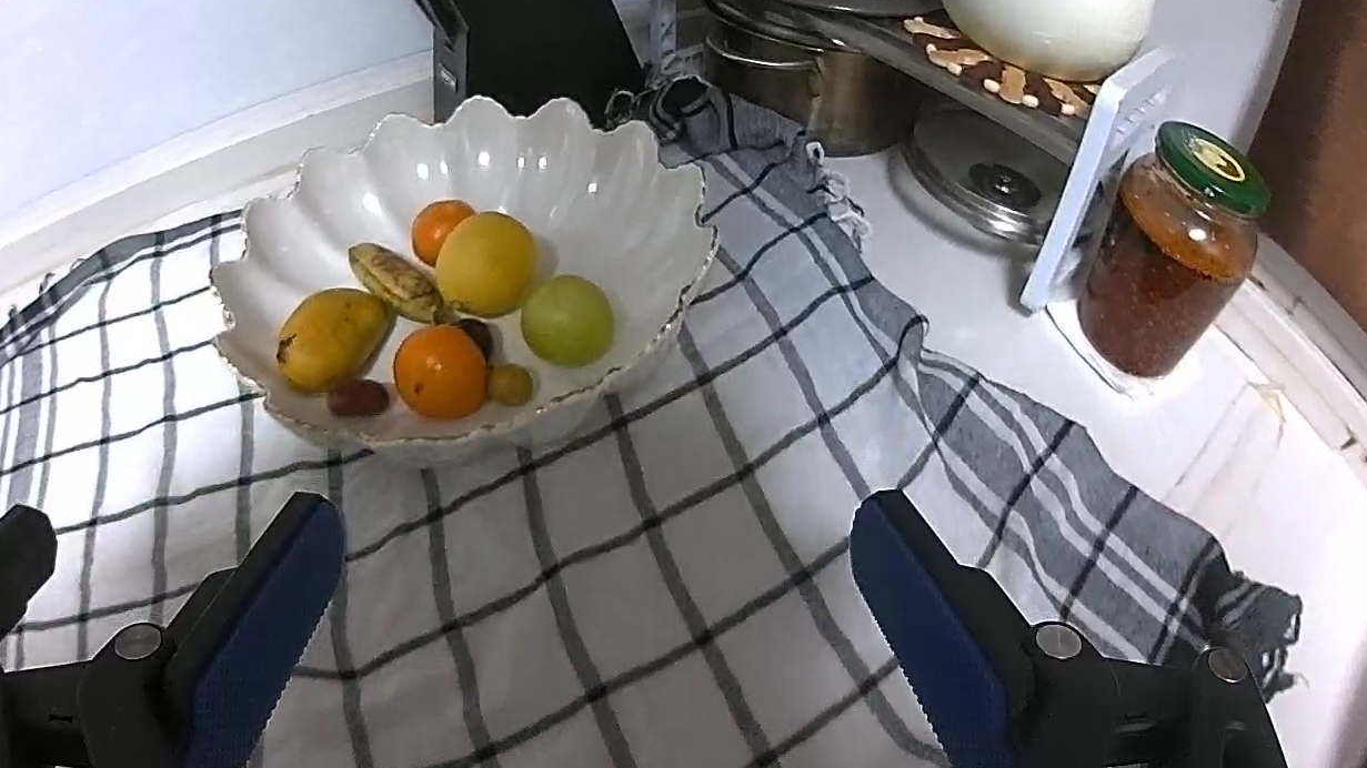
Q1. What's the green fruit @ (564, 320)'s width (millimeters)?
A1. Just about 47 millimeters.

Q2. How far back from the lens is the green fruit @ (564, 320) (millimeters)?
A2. The depth is 346 millimeters.

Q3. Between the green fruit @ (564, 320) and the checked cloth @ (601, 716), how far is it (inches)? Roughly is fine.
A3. My estimate is 8 inches.

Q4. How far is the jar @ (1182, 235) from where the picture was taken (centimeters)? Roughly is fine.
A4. Roughly 27 centimeters.

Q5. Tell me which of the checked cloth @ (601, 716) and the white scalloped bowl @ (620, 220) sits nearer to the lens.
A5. The nearer one is the checked cloth.

